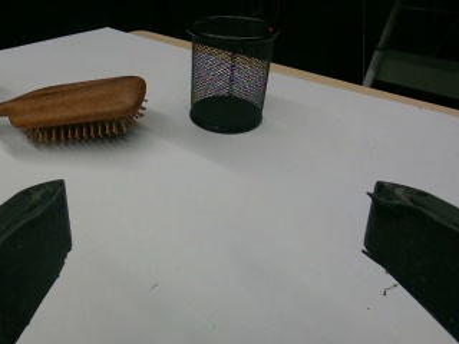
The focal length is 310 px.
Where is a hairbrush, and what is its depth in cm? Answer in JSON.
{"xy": [50, 103], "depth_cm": 28.5}
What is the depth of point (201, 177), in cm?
27.1
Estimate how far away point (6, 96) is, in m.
0.40
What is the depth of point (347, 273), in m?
0.20
